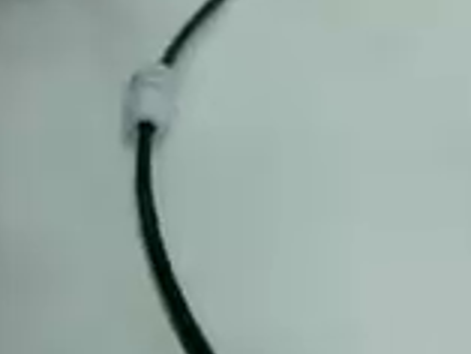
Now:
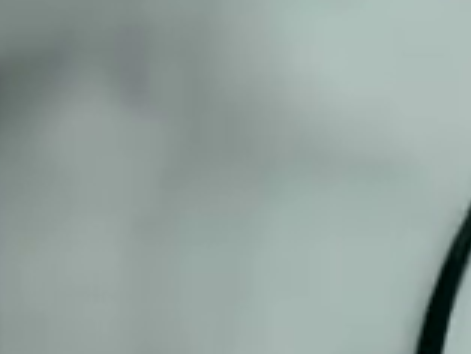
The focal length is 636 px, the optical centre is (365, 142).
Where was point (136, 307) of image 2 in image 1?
[27, 81]
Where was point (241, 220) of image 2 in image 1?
[82, 36]
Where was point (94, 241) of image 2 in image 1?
[3, 60]
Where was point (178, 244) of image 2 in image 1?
[48, 51]
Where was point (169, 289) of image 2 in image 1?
[44, 70]
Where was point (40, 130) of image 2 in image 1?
out of view
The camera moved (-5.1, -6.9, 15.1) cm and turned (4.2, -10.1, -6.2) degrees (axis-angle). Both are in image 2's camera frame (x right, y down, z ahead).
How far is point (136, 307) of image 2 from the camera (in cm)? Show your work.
Same point in image 1: (27, 81)
Lens distortion: too large to triangulate
Depth ≈ 16.1 cm
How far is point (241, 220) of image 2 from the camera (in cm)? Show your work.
Same point in image 1: (82, 36)
Lens distortion: too large to triangulate
Depth ≈ 18.6 cm
